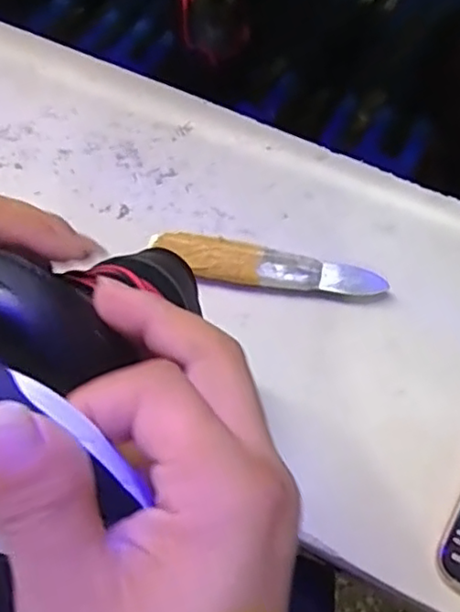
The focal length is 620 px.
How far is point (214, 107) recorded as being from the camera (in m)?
0.523

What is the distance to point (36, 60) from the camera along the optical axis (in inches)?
22.51

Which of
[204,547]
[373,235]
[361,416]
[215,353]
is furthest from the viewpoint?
[373,235]

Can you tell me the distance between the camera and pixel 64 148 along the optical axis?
521mm

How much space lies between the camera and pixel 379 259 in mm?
447

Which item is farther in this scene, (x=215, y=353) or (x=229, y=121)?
(x=229, y=121)

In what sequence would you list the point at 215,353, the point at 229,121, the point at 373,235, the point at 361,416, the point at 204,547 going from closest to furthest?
the point at 204,547 < the point at 215,353 < the point at 361,416 < the point at 373,235 < the point at 229,121

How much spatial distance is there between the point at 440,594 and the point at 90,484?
0.272m

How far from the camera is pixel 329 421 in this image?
406 mm

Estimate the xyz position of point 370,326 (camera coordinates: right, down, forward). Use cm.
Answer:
(9.7, 1.3, 42.3)

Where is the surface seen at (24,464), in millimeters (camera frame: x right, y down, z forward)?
(-48, 37, 153)

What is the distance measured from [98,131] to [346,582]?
0.869 metres

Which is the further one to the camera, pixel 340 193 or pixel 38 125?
pixel 38 125

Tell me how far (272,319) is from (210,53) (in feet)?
0.868

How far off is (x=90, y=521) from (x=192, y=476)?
0.088 feet

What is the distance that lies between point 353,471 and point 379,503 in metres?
0.024

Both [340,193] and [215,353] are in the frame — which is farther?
[340,193]

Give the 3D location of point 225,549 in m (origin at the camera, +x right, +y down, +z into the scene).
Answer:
(-0.001, 0.059, 0.157)

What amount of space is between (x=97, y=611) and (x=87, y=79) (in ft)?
1.607

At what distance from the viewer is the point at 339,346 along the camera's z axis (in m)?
0.421

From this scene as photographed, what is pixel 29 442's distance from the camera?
0.504ft

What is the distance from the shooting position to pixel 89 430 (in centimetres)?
17.8

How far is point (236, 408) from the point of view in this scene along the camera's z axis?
0.652ft
